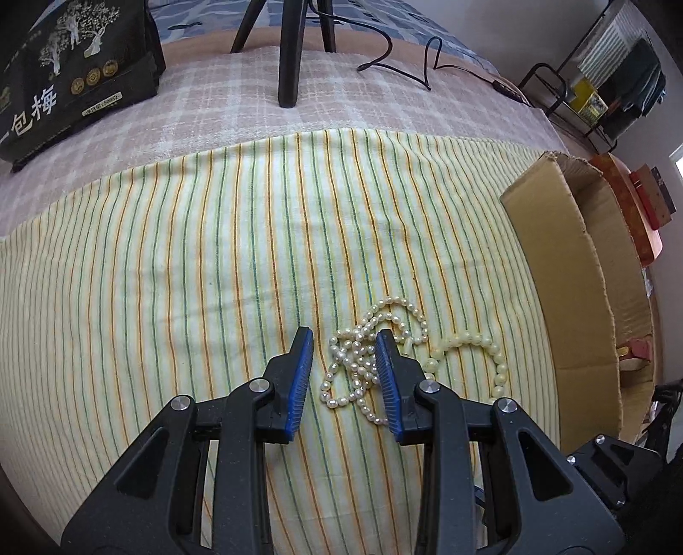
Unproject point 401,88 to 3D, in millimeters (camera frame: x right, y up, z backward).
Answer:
(60, 186, -219)

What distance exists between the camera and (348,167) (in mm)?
156

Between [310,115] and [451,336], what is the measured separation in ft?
0.585

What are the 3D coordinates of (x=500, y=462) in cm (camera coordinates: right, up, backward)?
(4.3, -5.2, -4.6)

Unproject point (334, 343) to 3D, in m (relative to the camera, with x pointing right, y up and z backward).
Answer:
(-0.003, -0.035, -0.119)

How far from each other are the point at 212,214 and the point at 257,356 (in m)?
0.078

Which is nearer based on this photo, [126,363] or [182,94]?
[126,363]

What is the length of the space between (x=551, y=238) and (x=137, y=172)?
0.280 meters

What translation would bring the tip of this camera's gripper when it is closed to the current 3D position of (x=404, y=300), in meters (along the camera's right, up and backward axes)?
(0.033, 0.019, -0.004)

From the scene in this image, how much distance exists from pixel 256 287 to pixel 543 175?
0.194m

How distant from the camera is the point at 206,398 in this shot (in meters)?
0.097

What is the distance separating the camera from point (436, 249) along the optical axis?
15.0cm

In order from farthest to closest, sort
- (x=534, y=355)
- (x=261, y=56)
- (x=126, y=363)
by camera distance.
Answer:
(x=261, y=56) > (x=534, y=355) > (x=126, y=363)

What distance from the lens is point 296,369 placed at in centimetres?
8.5

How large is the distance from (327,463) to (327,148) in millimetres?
178

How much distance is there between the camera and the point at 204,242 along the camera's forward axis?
0.398ft

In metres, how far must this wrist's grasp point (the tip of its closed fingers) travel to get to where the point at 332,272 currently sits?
0.034

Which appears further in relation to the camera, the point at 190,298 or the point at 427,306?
the point at 427,306

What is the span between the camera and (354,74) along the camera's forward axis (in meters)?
0.211

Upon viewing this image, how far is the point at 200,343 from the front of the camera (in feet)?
0.345

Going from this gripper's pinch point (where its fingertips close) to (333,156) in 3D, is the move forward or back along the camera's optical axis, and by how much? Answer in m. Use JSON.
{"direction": "forward", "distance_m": 0.026}

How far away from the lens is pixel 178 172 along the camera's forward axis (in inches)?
5.16

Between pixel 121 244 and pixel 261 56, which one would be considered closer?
pixel 121 244

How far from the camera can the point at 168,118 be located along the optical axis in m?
0.147

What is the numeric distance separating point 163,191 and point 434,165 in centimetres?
18.3

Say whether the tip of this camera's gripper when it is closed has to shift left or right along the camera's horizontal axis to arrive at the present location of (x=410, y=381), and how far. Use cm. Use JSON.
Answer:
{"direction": "right", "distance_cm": 2.4}

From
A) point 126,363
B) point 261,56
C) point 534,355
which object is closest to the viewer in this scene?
point 126,363
